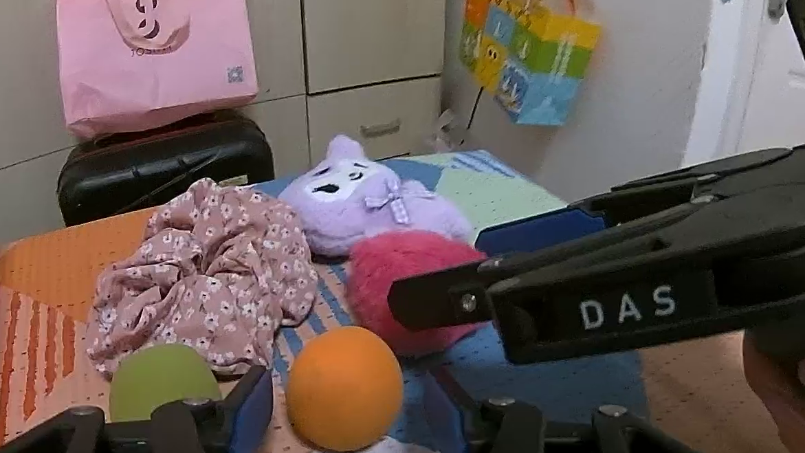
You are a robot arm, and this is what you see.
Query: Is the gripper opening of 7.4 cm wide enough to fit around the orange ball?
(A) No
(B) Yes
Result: (B) Yes
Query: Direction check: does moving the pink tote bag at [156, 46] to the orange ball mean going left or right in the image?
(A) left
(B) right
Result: (B) right
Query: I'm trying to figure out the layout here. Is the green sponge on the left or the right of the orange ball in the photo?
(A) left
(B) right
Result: (A) left
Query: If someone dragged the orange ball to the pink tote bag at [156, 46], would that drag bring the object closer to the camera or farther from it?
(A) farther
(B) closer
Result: (A) farther
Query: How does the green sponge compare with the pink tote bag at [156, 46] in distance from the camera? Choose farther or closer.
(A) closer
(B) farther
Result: (A) closer
